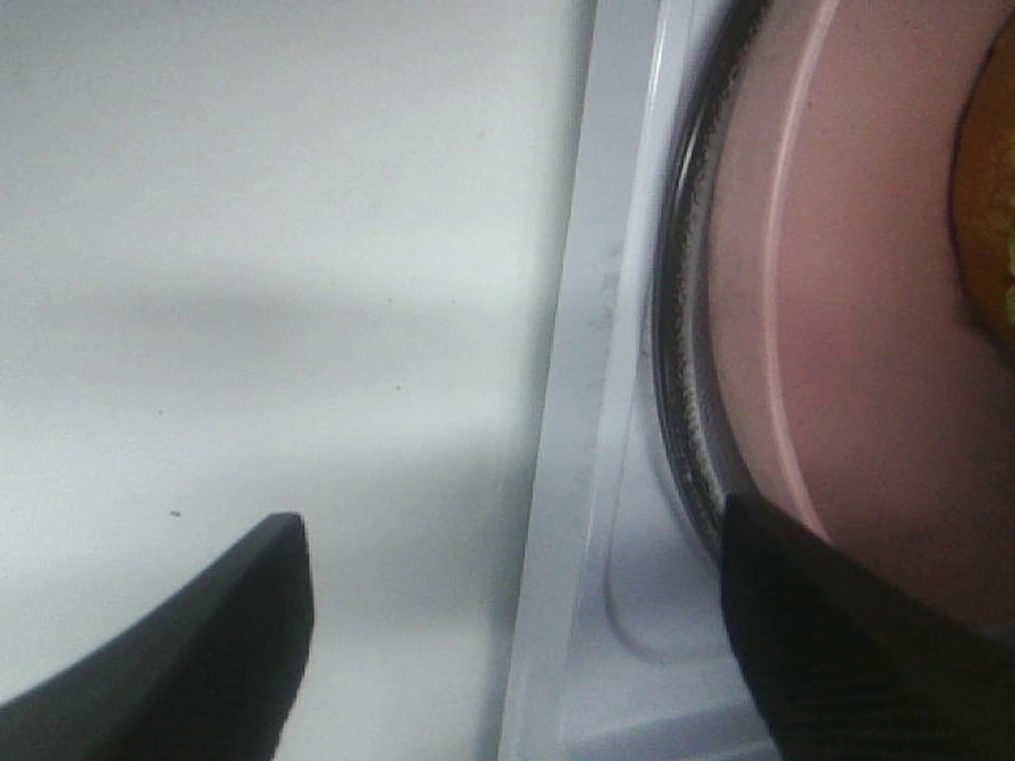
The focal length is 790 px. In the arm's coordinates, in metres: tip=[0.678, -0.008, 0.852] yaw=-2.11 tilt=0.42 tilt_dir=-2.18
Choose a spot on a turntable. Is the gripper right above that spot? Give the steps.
Turntable: pixel (685, 363)
Going straight down, the gripper lands at: (338, 330)
Offset right in the image: about 0.068 m
Offset up in the image: about 0.002 m
Image right, in the arm's axes = (cos(yaw), sin(yaw)) = (cos(-2.11), sin(-2.11)) = (-0.513, -0.858)
Image up, in the arm's axes = (-sin(yaw), cos(yaw)) = (0.858, -0.513)
Move = offset right * image right + offset up * image up = 0.068 * (-0.513, -0.858) + 0.002 * (0.858, -0.513) = (-0.033, -0.059) m
New position = tip + move = (0.678, -0.008) + (-0.033, -0.059) = (0.645, -0.067) m
Distance to move = sqrt((-0.033)^2 + (-0.059)^2) = 0.068 m
Lined up (within 0.02 m)? 0.068 >= 0.02, so no
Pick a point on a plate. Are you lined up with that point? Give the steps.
Plate: pixel (857, 319)
Going straight down, the gripper lands at: (338, 330)
Offset right in the image: about 0.122 m
Offset up in the image: about 0.005 m
Image right, in the arm's axes = (cos(yaw), sin(yaw)) = (cos(-2.11), sin(-2.11)) = (-0.513, -0.858)
Image up, in the arm's axes = (-sin(yaw), cos(yaw)) = (0.858, -0.513)
Move = offset right * image right + offset up * image up = 0.122 * (-0.513, -0.858) + 0.005 * (0.858, -0.513) = (-0.058, -0.107) m
New position = tip + move = (0.678, -0.008) + (-0.058, -0.107) = (0.620, -0.115) m
Distance to move = sqrt((-0.058)^2 + (-0.107)^2) = 0.122 m
Lined up (within 0.02 m)? 0.122 >= 0.02, so no
